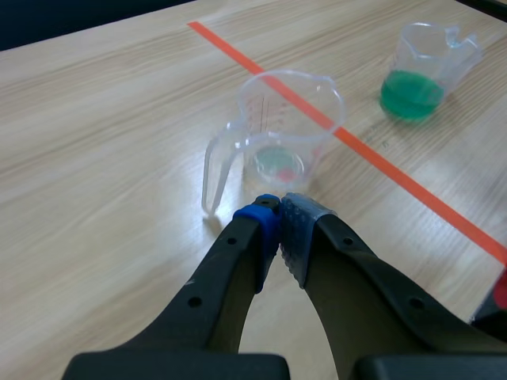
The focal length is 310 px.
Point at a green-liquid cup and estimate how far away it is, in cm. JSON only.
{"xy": [410, 96], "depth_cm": 37.1}
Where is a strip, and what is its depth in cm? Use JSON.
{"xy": [426, 198], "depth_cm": 32.8}
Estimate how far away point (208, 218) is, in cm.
29.1
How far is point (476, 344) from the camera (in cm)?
5.0
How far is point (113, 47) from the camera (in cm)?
44.1
